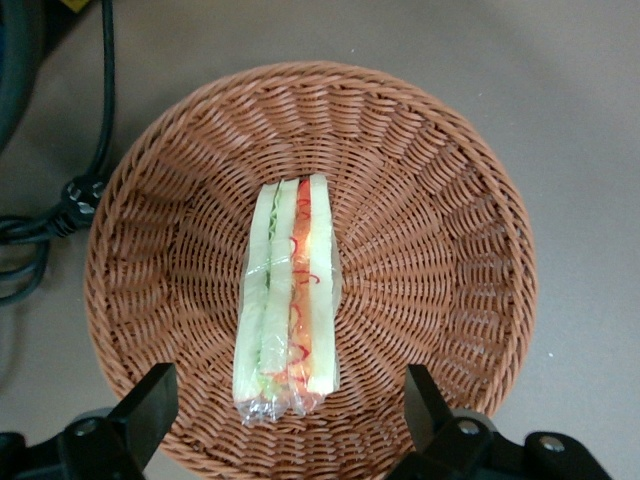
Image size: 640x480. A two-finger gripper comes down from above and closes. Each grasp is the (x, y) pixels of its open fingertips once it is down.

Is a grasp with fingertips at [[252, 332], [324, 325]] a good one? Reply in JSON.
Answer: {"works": false, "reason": "too_narrow"}

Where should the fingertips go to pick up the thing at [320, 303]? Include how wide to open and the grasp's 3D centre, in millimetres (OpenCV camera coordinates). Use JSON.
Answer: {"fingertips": [[221, 336], [356, 321]], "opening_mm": 73, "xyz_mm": [-18, 44, 206]}

